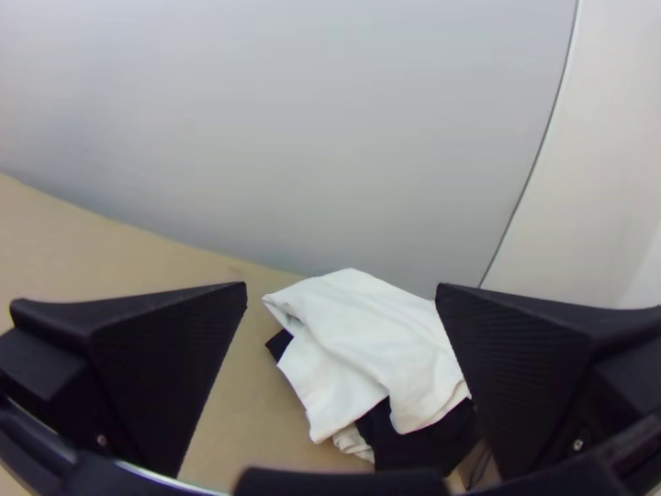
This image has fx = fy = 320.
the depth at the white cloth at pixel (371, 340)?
~340mm

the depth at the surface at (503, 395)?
~65mm

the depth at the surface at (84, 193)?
~555mm

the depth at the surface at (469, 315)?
~84mm

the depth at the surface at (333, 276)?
~484mm

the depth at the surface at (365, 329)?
~357mm

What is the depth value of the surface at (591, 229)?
~690mm

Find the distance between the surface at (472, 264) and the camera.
~746mm

